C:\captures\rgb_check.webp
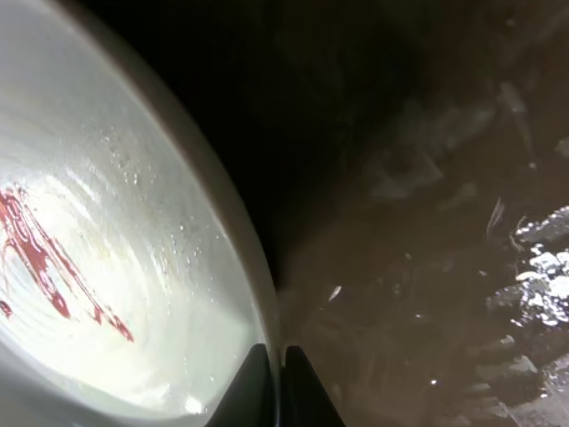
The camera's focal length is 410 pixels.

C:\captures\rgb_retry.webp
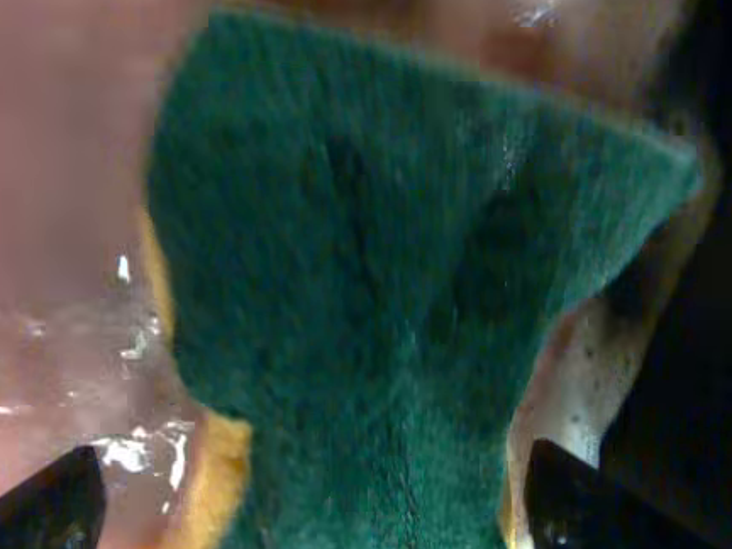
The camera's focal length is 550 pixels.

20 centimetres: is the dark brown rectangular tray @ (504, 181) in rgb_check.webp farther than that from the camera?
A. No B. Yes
A. No

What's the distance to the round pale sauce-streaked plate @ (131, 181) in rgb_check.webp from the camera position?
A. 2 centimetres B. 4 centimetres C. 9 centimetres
C. 9 centimetres

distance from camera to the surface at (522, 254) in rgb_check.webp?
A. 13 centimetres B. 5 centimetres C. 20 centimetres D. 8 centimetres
D. 8 centimetres

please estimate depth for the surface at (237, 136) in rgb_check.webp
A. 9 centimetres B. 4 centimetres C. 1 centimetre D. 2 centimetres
A. 9 centimetres

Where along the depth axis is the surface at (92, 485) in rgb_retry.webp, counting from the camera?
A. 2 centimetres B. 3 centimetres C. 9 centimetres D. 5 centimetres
C. 9 centimetres

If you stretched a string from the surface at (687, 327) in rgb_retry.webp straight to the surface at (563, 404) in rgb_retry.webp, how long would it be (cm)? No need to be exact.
3 centimetres

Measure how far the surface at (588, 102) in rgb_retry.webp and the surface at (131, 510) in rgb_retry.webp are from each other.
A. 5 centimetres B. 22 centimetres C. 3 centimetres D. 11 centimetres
D. 11 centimetres

